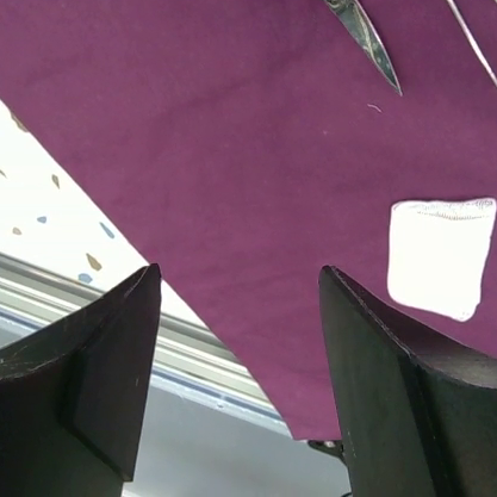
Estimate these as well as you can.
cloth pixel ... (150, 80)
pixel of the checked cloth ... Checked cloth not found
